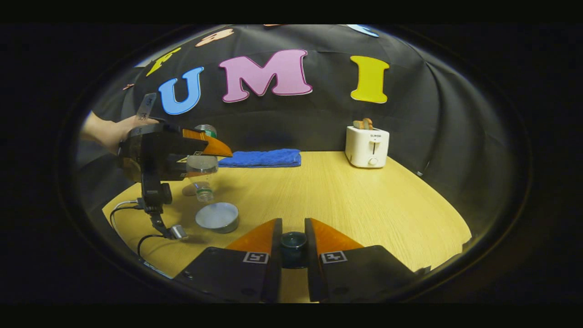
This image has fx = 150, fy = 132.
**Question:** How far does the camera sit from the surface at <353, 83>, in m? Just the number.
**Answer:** 0.472

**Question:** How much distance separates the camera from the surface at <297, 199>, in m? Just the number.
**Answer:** 0.355

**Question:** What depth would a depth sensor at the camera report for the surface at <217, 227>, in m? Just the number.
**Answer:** 0.220

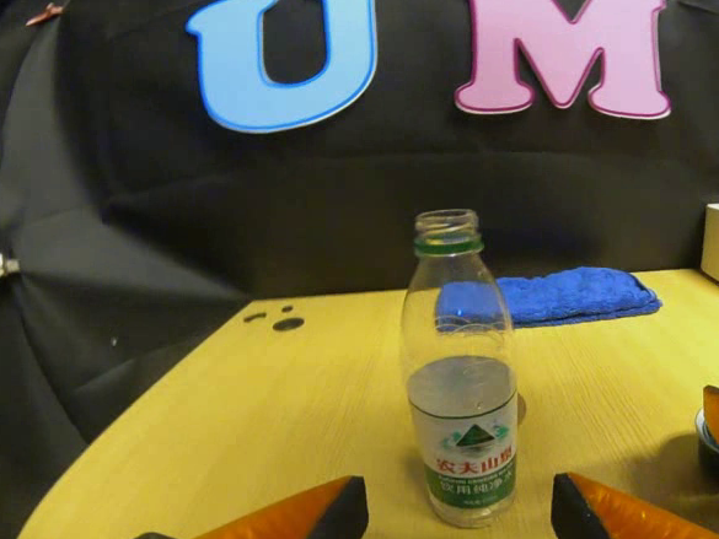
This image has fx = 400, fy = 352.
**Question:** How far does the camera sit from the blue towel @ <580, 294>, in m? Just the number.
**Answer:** 0.502

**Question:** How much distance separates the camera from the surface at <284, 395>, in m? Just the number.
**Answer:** 0.427

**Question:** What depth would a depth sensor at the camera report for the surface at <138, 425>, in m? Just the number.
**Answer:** 0.395

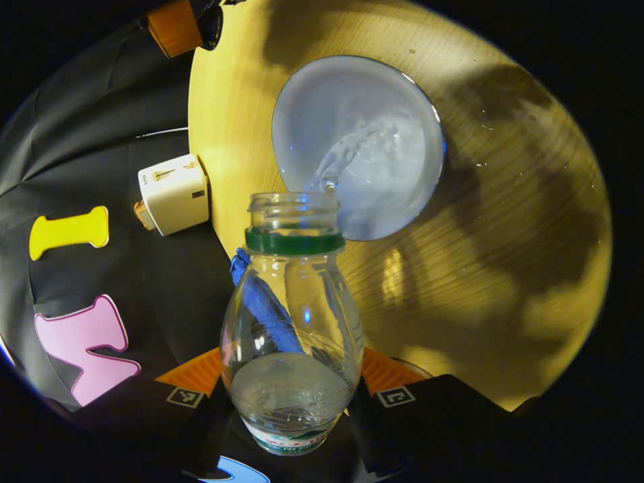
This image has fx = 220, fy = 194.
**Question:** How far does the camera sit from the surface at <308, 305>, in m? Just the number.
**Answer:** 0.079

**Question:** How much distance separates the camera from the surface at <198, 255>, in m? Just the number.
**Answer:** 0.490

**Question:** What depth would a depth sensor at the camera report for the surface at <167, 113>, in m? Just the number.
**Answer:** 0.449

